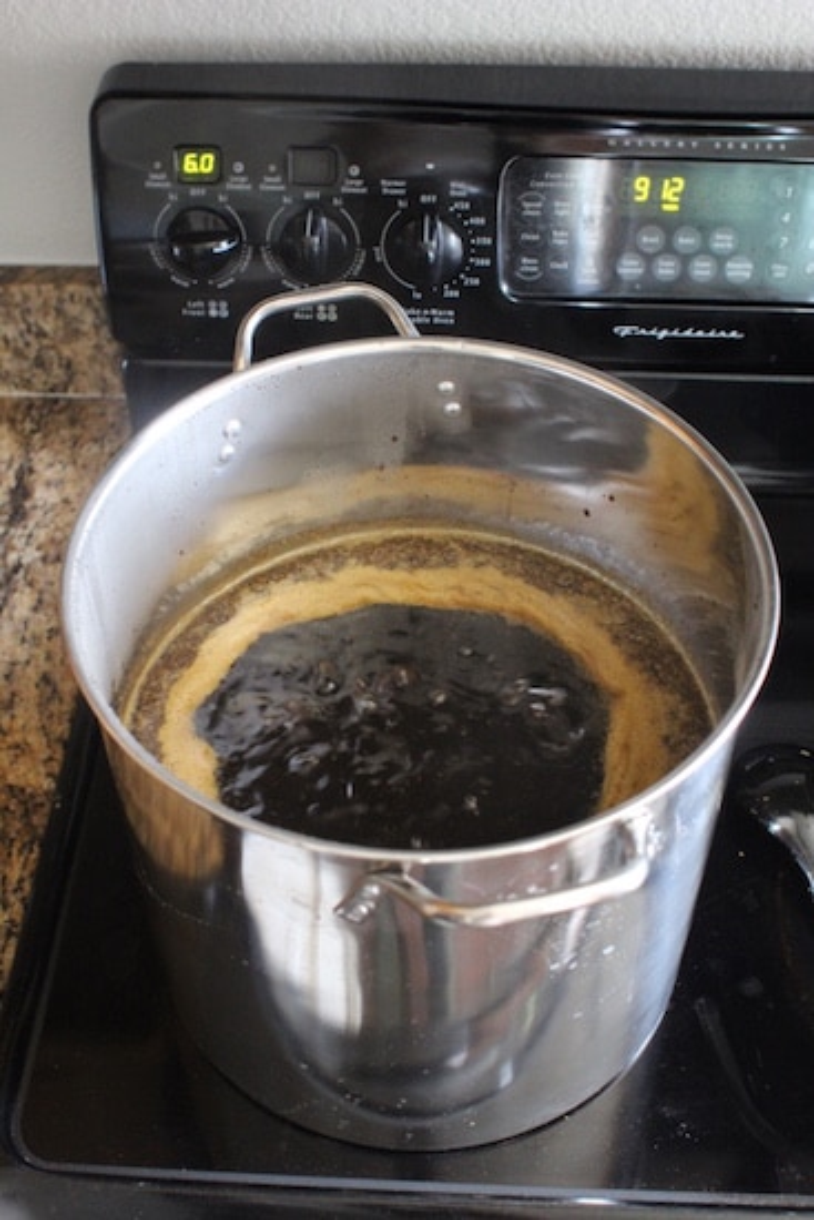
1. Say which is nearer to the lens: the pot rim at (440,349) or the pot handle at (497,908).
Looks like the pot handle.
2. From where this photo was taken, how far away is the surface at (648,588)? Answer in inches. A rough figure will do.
Looks like 57 in.
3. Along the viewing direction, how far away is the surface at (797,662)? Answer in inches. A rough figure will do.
Close to 57 in.
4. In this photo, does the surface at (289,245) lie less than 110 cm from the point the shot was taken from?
No.
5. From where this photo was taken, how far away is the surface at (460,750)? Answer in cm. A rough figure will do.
Approximately 129 cm.
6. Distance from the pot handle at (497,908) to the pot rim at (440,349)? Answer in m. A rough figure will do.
That's roughly 0.41 m.
